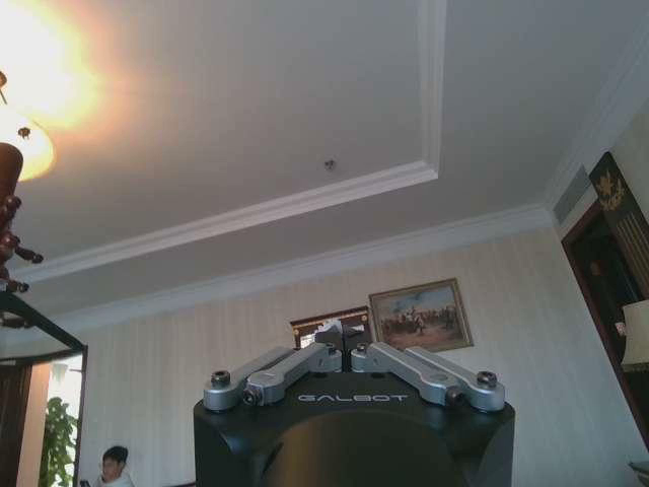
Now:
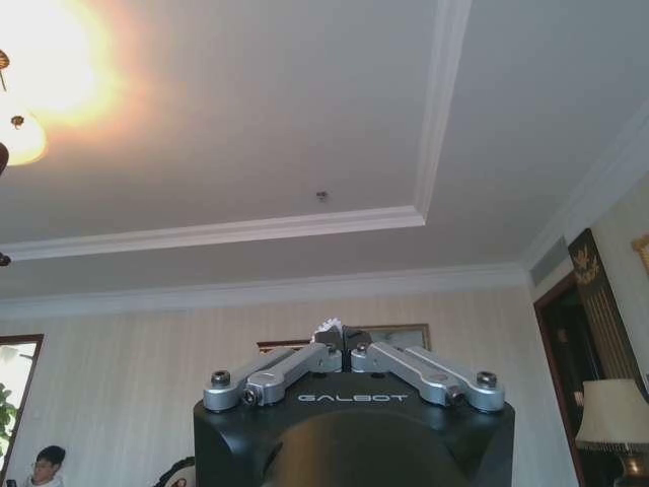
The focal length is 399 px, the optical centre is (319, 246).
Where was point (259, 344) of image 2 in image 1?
[292, 323]
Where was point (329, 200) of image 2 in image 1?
[337, 168]
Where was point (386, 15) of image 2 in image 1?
out of view
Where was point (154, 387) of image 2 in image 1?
[199, 379]
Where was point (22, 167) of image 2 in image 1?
[39, 180]
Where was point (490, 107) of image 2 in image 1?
[486, 39]
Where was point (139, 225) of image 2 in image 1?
[157, 225]
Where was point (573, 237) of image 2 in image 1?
[593, 165]
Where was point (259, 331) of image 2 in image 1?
[290, 311]
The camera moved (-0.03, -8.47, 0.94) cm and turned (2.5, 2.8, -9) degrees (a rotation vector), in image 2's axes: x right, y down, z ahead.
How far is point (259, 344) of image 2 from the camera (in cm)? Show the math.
In image 1: (292, 323)
Lens distortion: small
Without the rotation = (292, 323) rotated by (-2.5, -2.8, 9) degrees = (259, 335)
Parallax in y = 335 - 344 = -9 px, too small to triangulate
Depth ≈ 371.9 cm
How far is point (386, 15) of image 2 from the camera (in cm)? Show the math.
In image 1: out of view, so can't triangulate
Depth ≈ 159.9 cm
